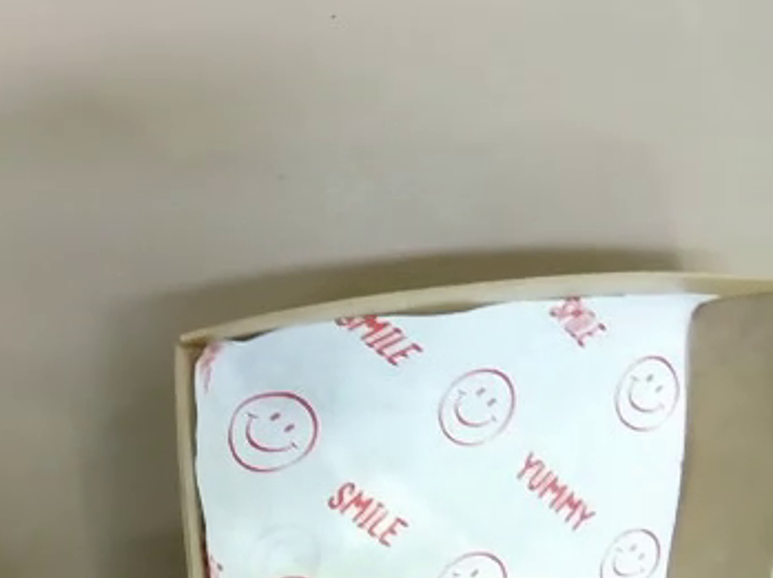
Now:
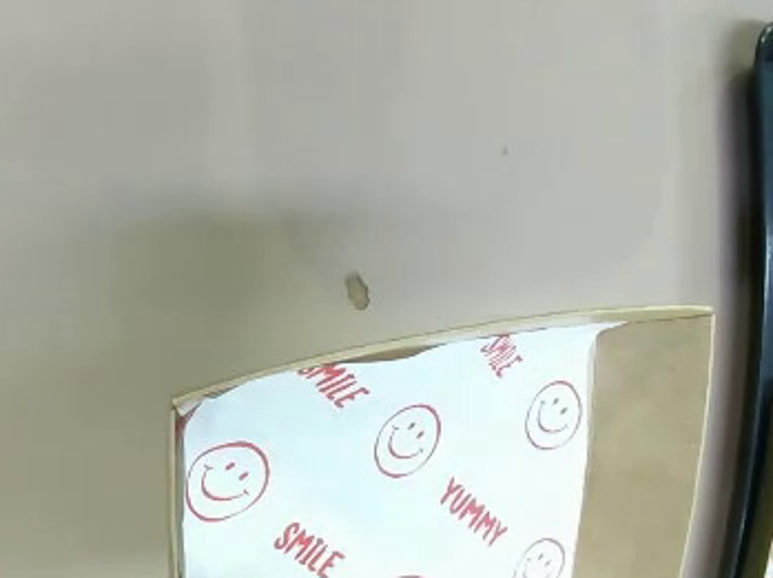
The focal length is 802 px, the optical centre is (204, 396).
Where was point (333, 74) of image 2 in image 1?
out of view
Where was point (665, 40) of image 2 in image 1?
out of view
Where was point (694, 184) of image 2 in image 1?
out of view
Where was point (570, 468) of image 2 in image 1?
moved
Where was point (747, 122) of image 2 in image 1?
out of view
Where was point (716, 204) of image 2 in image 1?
out of view
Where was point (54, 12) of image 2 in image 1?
out of view
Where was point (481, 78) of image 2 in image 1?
out of view
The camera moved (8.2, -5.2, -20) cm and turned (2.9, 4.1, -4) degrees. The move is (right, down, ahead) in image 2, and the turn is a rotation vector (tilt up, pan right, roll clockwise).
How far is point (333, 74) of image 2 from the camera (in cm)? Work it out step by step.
Same point in image 1: out of view, so can't triangulate
Depth ≈ 33.1 cm
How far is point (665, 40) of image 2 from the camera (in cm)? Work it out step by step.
Same point in image 1: out of view, so can't triangulate
Depth ≈ 34.0 cm
